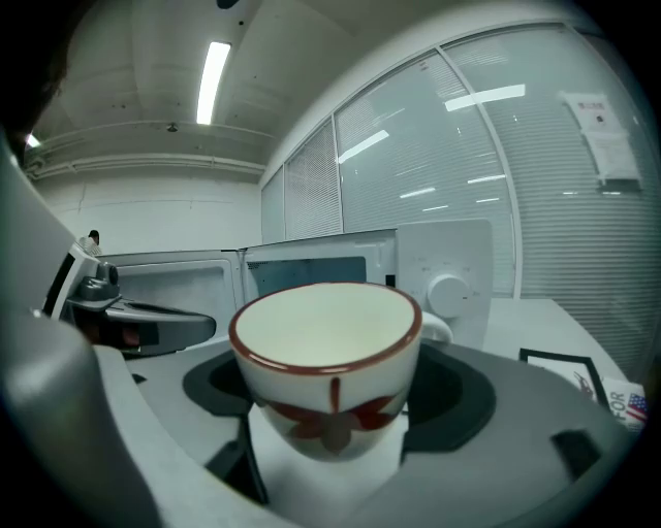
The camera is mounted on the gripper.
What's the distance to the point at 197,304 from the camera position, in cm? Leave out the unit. 25.8
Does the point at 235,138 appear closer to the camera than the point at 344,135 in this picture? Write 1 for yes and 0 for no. 0
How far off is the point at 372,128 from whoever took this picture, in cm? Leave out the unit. 92.7
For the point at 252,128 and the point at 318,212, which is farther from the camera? point at 252,128
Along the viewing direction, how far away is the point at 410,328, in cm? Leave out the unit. 6.8
